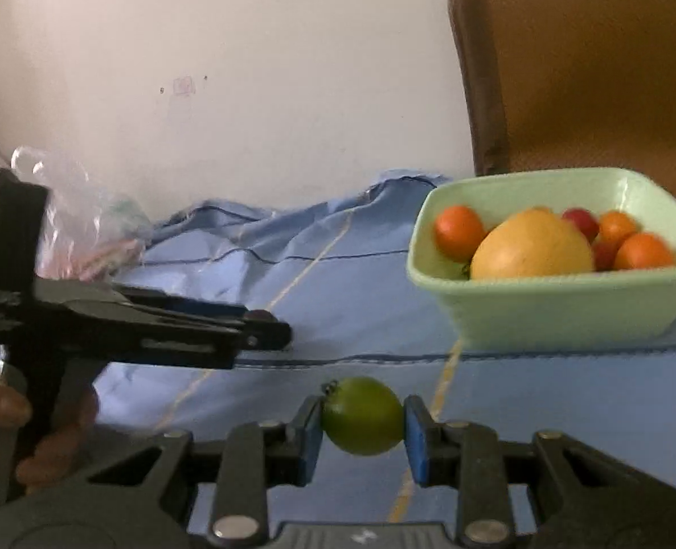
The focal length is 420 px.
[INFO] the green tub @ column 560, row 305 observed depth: 178 millimetres
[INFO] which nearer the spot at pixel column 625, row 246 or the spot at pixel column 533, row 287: The spot at pixel column 533, row 287
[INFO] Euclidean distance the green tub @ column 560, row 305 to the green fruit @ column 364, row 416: 112 millimetres
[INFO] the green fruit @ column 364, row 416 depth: 126 millimetres
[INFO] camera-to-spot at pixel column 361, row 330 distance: 270 millimetres
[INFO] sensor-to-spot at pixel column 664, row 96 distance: 304 millimetres
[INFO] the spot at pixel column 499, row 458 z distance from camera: 74 millimetres
